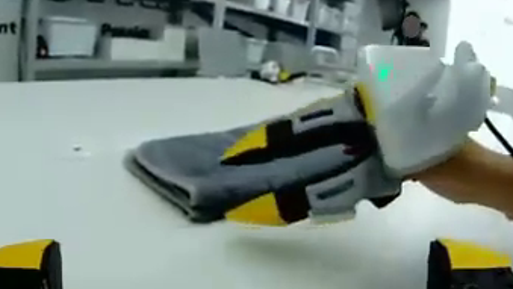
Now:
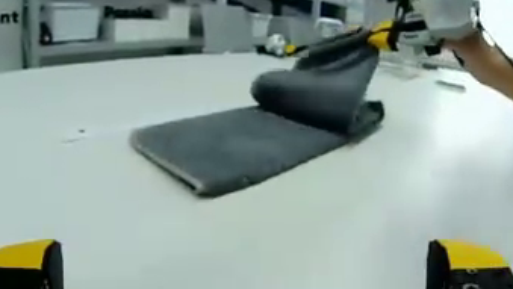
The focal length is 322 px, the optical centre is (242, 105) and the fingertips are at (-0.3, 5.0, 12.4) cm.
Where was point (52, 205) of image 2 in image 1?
[48, 216]
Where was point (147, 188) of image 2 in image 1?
[143, 205]
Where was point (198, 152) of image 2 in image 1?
[195, 172]
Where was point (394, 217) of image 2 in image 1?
[391, 237]
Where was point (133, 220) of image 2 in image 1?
[130, 236]
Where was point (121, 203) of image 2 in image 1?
[118, 219]
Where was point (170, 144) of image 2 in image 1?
[166, 163]
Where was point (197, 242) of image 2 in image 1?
[193, 260]
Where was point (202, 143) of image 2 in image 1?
[198, 163]
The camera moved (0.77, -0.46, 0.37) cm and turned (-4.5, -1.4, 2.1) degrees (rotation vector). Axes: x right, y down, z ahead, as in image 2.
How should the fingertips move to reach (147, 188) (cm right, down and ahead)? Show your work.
Match in image 1: (143, 205)
Lens distortion: small
Corrected for the turn = (143, 205) rotated by (4.5, 1.4, -2.1) degrees = (157, 181)
Parallax in x = 157 - 147 = 10 px
Pixels from centre = 157 - 242 = -85 px
Depth = (focal length * move right - pixels from centre * move ahead) / parallax = (322 * 0.77 - (-85) * 0.37) / 10 = (247.94 - (-31.45)) / 10 = 279.39 / 10 = 27.9 cm
Right of the camera ≈ -8.7 cm
Down from the camera ≈ 7.6 cm
Offset = (right, down, depth) - fingertips = (-8.7, 7.6, 27.9) - (-0.3, 5.0, 12.4) = (-8.4, 2.6, 15.5) cm
If I closed now, would that point be between the fingertips? no
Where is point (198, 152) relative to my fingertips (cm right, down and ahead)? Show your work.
Match in image 1: (195, 172)
Lens distortion: small
Corrected for the turn = (195, 172) rotated by (4.5, 1.4, -2.1) degrees = (206, 147)
Parallax in x = 206 - 198 = 8 px, too small to triangulate
Estimated depth ≈ 33.3 cm
Right of the camera = (x - centre x) * depth / focal length = (198 - 242) * 33.3 / 322 = -4.6 cm
Down from the camera = (y - centre y) * depth / focal length = (152 - 105) * 33.3 / 322 = 4.9 cm
Offset = (right, down, depth) - fingertips = (-4.6, 4.9, 33.3) - (-0.3, 5.0, 12.4) = (-4.3, -0.1, 20.9) cm
If I closed now, would that point be between the fingertips? no
